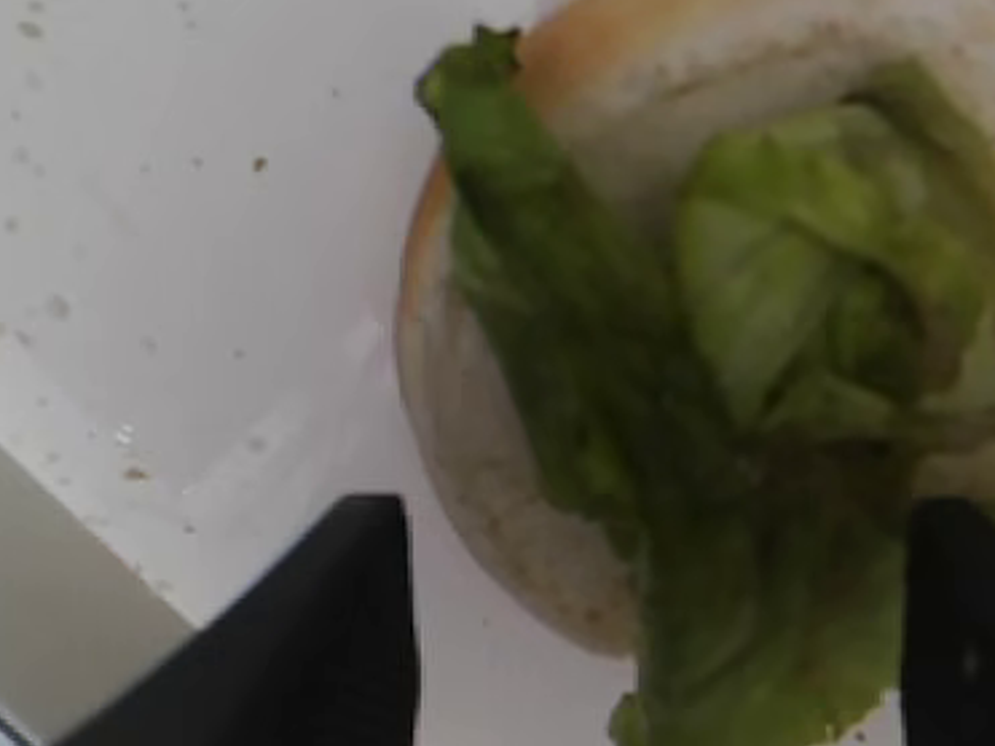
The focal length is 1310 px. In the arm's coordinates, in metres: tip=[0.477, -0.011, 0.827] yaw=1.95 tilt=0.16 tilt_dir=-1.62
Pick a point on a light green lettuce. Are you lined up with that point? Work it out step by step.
Light green lettuce: at (789, 414)
Spot straight below the gripper: (671, 554)
Offset right in the picture ≈ 0.011 m
Offset up in the picture ≈ 0.011 m
Picture right, in the arm's axes = (cos(yaw), sin(yaw)) = (cos(1.95), sin(1.95)) = (-0.370, 0.929)
Picture up, in the arm's axes = (-sin(yaw), cos(yaw)) = (-0.929, -0.370)
Move = offset right × picture right + offset up × picture up = 0.011 × (-0.370, 0.929) + 0.011 × (-0.929, -0.370) = (-0.014, 0.006) m
Goal = tip + move = (0.477, -0.011) + (-0.014, 0.006) = (0.463, -0.005) m
Distance to move = √((-0.014)² + 0.006²) = 0.015 m
Lined up (within 0.02 m)? 0.015 < 0.02, so yes
